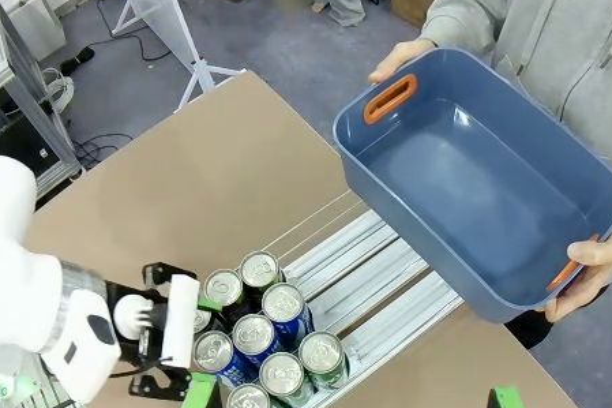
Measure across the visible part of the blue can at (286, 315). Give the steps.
Actual size ~ 4.7 cm
Edges: (273, 324), (305, 304)
Size in pixels = sqrt((305 - 273)**2 + (324 - 304)**2) = 38 px
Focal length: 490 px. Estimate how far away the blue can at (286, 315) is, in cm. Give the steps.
Distance from the camera = focal length * actual size / size in pixels = 490 * 4.7 / 38 = 60.6 cm
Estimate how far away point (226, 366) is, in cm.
56.5
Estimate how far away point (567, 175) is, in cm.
52.5
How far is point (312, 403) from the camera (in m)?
0.673
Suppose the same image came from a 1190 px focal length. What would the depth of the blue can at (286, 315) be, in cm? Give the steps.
Distance from the camera = focal length * actual size / size in pixels = 1190 * 4.7 / 38 = 147.2 cm
